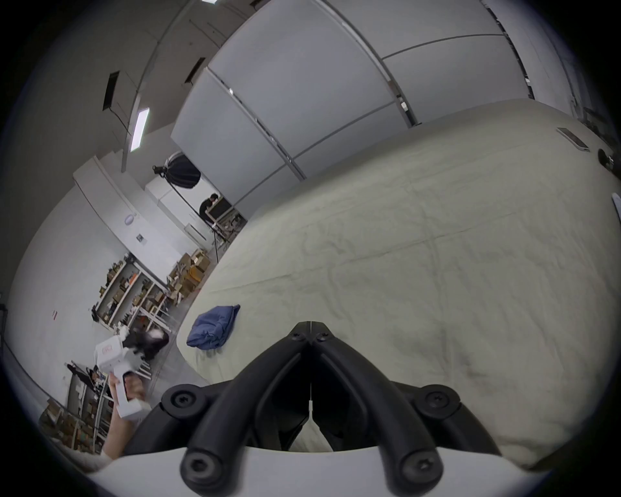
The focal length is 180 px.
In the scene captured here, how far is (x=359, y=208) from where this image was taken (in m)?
0.493

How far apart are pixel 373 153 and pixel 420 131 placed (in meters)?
0.253

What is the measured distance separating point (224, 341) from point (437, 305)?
537mm

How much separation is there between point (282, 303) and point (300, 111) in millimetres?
1369

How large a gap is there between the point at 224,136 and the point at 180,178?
83.43 inches

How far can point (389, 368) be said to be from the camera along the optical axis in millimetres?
196

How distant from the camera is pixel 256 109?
1.175 meters

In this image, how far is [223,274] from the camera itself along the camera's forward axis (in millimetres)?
845

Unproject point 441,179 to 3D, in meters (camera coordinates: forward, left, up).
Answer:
(0.353, -0.317, 0.168)

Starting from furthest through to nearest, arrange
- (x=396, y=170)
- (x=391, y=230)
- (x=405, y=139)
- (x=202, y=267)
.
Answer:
(x=202, y=267) > (x=405, y=139) > (x=396, y=170) > (x=391, y=230)

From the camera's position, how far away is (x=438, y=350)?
17.1cm

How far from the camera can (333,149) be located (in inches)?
51.58

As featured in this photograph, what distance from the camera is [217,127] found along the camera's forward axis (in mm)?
1337

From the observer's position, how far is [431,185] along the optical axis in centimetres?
36.3

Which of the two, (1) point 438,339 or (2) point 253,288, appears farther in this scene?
(2) point 253,288

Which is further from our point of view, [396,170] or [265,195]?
[265,195]

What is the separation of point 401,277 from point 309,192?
2.305 feet

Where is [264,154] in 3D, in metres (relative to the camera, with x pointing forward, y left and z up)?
(1.482, 0.412, 0.844)

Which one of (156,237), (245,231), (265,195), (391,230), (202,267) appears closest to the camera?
(391,230)

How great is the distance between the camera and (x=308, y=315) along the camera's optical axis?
353mm

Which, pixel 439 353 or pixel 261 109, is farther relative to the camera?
pixel 261 109

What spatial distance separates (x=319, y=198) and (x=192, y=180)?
3.395 m

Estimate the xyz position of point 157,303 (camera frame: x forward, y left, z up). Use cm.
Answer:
(373.3, 413.5, -149.0)
